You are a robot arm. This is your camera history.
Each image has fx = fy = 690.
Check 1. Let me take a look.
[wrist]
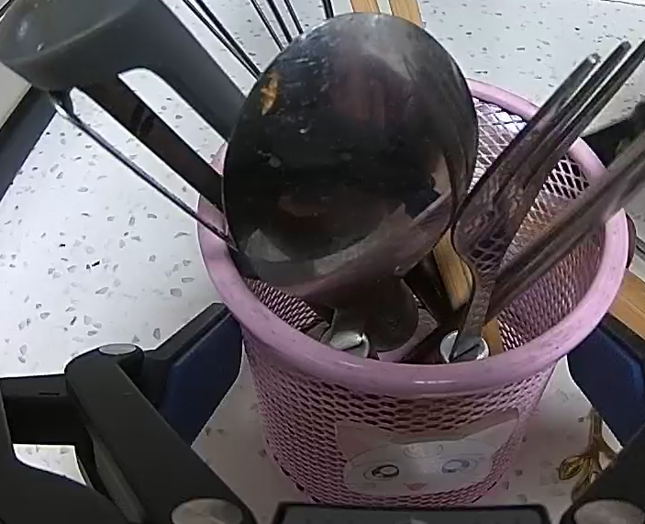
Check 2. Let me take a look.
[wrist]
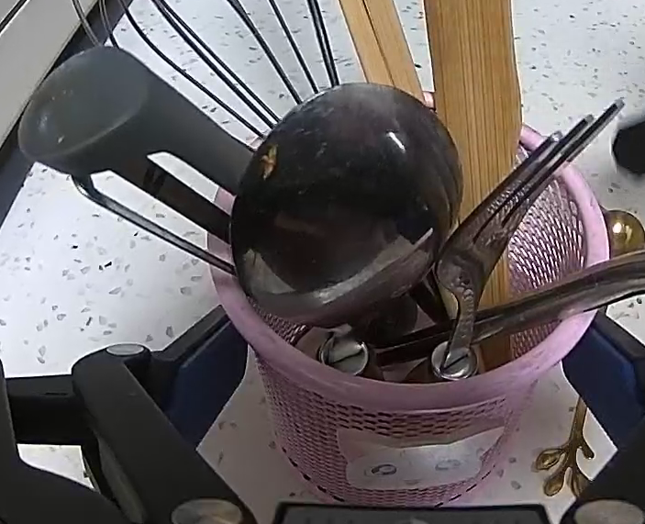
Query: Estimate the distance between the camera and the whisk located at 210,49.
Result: ~34.0 cm
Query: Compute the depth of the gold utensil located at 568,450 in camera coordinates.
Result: ~20.8 cm
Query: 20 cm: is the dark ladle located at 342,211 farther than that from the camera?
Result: nope
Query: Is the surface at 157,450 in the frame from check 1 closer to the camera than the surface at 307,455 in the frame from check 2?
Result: yep
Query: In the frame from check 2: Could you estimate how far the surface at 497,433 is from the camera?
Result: ~14.4 cm
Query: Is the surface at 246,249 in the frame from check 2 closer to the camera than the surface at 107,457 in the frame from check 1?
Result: nope
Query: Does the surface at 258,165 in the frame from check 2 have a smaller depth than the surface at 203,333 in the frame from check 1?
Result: yep
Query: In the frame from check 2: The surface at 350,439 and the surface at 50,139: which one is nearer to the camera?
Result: the surface at 50,139
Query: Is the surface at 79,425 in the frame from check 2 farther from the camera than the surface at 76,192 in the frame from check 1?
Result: nope
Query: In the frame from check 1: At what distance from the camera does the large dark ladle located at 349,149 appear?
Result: ~9.1 cm
